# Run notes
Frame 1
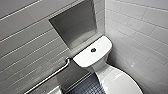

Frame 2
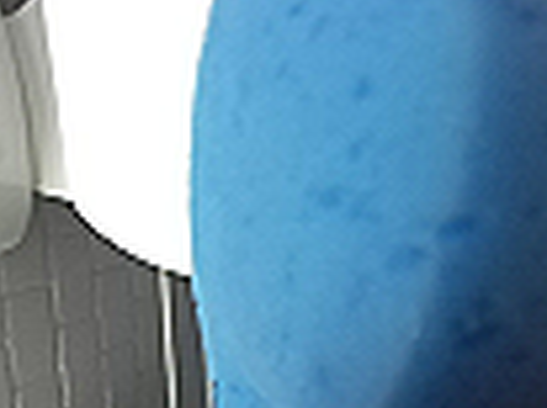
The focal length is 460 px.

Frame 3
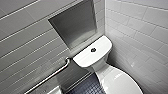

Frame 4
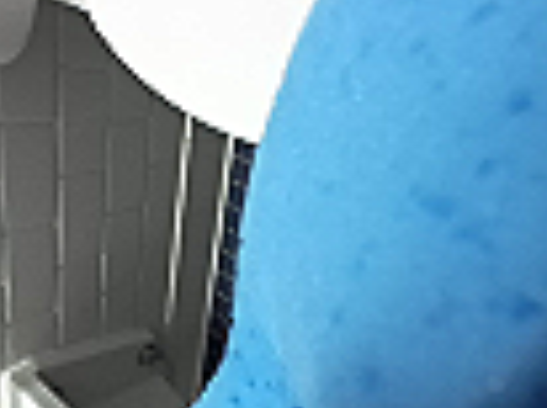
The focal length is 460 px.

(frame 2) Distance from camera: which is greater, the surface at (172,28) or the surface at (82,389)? For the surface at (172,28) versus the surface at (82,389), the deeper object is the surface at (82,389).
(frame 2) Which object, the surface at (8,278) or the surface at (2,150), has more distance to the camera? From the camera's viewpoint, the farther of the surface at (8,278) and the surface at (2,150) is the surface at (8,278).
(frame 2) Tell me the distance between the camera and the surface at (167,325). The distance between the camera and the surface at (167,325) comes out to 101.4 cm.
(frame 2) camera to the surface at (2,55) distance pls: The estimated depth of the surface at (2,55) from the camera is 56.8 cm.
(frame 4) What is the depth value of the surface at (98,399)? The depth of the surface at (98,399) is 91.1 cm.
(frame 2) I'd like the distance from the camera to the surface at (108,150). By my estimate, the surface at (108,150) is 44.1 cm from the camera.
